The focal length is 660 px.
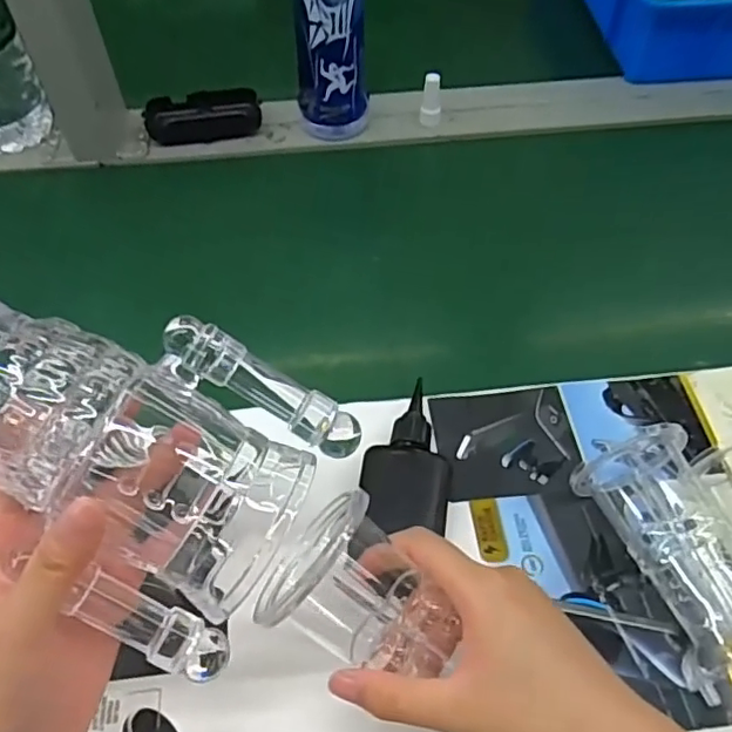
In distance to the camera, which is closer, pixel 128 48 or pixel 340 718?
pixel 340 718

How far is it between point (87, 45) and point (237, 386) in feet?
1.418

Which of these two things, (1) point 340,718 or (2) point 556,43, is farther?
(2) point 556,43

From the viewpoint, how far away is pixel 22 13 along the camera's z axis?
0.507 meters

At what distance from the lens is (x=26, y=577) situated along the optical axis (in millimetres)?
237

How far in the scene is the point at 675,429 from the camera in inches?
15.56

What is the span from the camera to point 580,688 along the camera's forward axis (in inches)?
10.28

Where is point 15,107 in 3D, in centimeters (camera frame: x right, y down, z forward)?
(-33.5, -24.7, 62.8)

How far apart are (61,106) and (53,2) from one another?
0.083 metres

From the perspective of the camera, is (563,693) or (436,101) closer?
(563,693)

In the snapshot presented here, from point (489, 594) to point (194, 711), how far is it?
0.180 m

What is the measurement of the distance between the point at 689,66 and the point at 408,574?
0.628 m

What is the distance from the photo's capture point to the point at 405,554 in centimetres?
30.9

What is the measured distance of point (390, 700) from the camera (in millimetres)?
272

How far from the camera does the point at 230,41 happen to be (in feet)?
3.096

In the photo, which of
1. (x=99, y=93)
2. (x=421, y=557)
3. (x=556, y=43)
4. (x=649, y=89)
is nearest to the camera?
(x=421, y=557)

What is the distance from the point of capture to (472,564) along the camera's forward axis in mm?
296

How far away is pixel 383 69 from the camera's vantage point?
90.6 centimetres

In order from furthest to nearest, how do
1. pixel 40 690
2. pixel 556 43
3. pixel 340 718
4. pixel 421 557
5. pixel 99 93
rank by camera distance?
pixel 556 43, pixel 99 93, pixel 340 718, pixel 421 557, pixel 40 690

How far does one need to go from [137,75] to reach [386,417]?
2.447 ft

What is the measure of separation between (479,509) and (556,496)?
0.051 m

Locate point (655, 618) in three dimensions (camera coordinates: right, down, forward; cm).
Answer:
(16.6, 14.5, 37.7)

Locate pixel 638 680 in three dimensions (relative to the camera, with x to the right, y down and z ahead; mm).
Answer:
(151, 174, 363)
